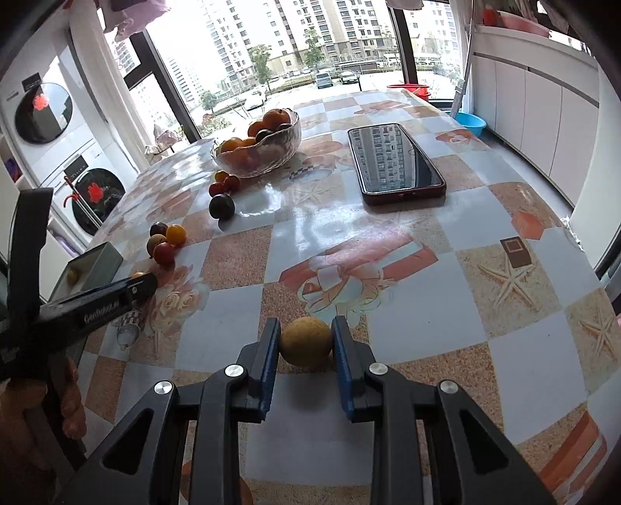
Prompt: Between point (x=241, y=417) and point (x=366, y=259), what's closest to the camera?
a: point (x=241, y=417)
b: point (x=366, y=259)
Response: a: point (x=241, y=417)

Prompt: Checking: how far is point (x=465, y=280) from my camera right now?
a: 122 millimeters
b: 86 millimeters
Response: a: 122 millimeters

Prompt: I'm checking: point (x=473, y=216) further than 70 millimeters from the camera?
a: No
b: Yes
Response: b: Yes

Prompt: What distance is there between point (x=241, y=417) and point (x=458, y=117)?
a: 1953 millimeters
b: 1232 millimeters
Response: a: 1953 millimeters

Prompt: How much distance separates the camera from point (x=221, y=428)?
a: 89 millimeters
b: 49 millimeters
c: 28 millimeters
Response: b: 49 millimeters

